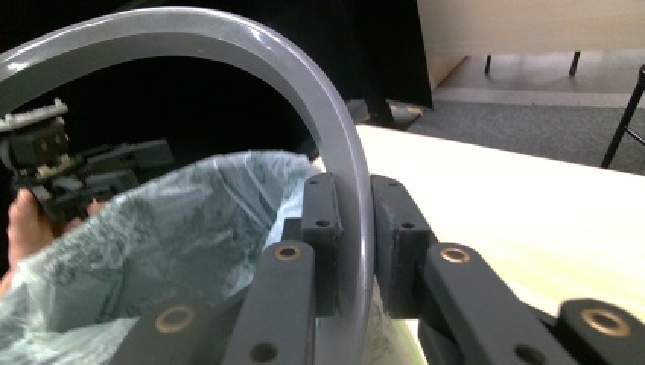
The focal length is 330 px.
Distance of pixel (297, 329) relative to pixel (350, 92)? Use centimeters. Best guess: 189.3 cm.
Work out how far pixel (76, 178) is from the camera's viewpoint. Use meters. Pixel (76, 178) sits about 0.319 m away.
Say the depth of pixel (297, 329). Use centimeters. The depth is 5.1 cm.
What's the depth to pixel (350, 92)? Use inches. Pixel (350, 92) sits about 73.3 in away.
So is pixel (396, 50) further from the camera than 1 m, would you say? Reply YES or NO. YES
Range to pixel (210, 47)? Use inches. It's 6.6 in away.
